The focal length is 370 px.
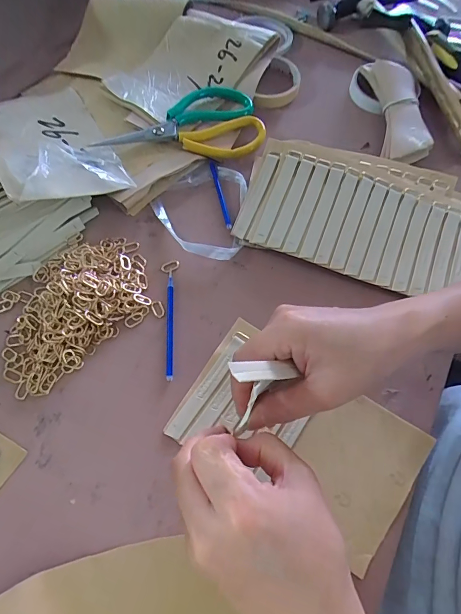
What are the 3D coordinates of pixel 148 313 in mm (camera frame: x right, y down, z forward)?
(-76, 6, 343)

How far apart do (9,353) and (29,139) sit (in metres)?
0.22

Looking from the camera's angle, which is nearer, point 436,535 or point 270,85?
point 436,535

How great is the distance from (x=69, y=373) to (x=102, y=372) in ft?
0.09

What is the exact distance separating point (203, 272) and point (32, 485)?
0.741 feet

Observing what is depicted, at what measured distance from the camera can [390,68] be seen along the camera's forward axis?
0.46 m

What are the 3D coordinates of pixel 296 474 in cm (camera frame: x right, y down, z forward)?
(3.8, 9.6, 21.0)

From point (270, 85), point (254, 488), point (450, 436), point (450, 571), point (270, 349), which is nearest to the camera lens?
point (254, 488)

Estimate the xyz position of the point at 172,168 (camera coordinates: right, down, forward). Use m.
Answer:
(-0.064, -0.153, 0.408)

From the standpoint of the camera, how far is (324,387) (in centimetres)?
22.5

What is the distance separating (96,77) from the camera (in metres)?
0.45

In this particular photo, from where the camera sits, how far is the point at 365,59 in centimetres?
50.5

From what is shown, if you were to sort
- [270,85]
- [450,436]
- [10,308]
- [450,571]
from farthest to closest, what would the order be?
[270,85] → [10,308] → [450,436] → [450,571]

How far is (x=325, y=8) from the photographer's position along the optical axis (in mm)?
520

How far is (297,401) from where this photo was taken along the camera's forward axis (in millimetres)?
231

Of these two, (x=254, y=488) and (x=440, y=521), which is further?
(x=440, y=521)

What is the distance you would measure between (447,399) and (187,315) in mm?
259

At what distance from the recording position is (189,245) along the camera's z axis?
364 mm

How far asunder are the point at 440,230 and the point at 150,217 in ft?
0.96

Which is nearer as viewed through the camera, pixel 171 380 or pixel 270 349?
pixel 270 349

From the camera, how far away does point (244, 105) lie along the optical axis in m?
0.45

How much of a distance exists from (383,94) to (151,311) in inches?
15.30

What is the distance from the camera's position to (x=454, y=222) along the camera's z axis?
0.37 m
